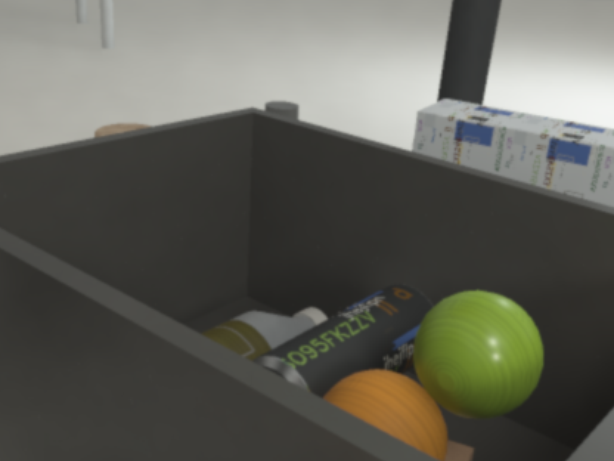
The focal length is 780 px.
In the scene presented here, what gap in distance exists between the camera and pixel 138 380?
316 millimetres

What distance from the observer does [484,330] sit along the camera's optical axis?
0.352 m

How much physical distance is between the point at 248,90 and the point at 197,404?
1258 millimetres

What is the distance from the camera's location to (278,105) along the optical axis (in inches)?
27.12

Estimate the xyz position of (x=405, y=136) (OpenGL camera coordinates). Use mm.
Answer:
(159, 151, -1267)

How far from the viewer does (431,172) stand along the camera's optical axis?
0.541 m

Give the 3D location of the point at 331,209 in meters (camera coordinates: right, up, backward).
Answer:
(0.019, 0.017, -0.609)

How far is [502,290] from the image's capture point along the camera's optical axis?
0.526 meters

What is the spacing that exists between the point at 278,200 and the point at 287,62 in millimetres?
1215

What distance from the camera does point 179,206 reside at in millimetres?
604

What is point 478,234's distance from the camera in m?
0.528

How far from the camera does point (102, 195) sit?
54.5 cm

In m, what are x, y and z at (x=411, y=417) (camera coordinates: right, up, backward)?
(0.049, -0.087, -0.358)

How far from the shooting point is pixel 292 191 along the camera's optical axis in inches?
24.85
